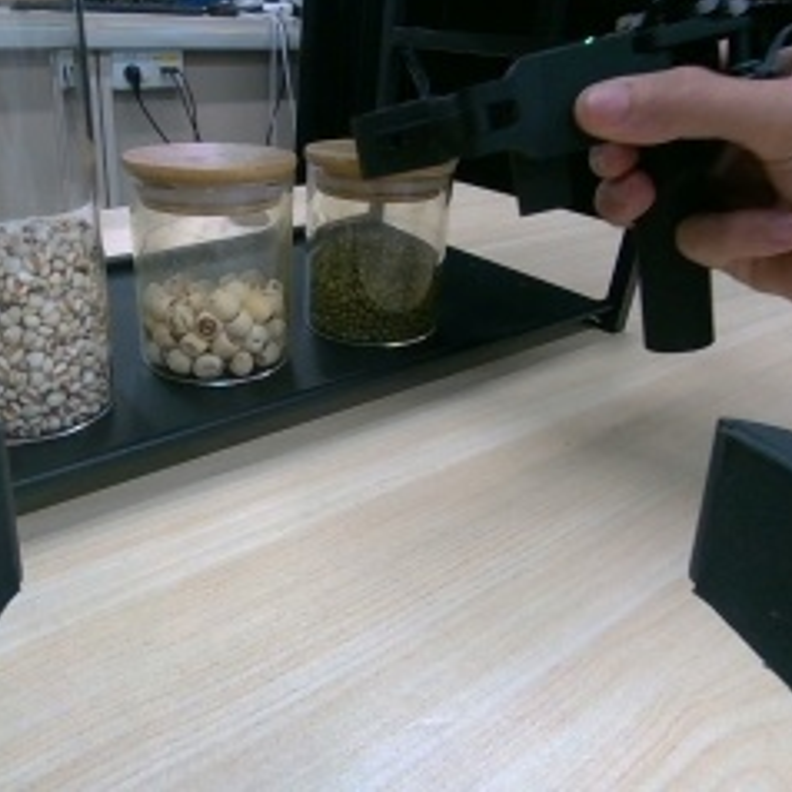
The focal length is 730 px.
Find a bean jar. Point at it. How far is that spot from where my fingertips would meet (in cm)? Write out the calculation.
Where the fingertips would meet: at (357, 441), depth ≈ 11.4 cm
Bean jar: at (211, 207), depth ≈ 27.8 cm
Forward = object depth - fingertip depth = 27.8 - 11.4 = 16.4 cm
Right of the fingertips ≈ -4.2 cm
Down from the fingertips ≈ -7.9 cm
Distance = sqrt(forward^2 + right^2 + down^2) = sqrt(16.4^2 + (-4.2)^2 + (-7.9)^2) = 18.7 cm
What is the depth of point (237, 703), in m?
0.175
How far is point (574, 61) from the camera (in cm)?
25.4
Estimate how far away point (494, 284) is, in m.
0.452
